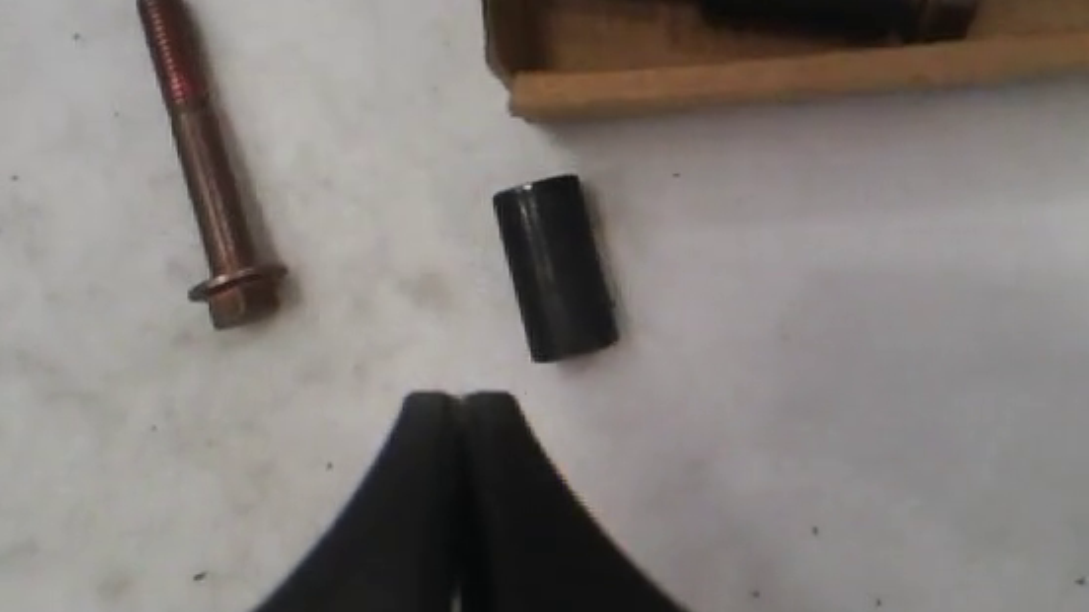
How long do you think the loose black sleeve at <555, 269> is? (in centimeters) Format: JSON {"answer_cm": 3.4}
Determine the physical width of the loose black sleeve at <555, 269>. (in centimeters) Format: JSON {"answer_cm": 1.7}
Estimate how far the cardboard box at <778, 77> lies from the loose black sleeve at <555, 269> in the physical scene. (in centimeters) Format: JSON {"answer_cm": 5.5}
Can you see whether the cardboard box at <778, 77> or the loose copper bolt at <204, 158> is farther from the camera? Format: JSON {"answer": "loose copper bolt"}
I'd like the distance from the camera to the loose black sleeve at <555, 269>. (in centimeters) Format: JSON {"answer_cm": 18.3}
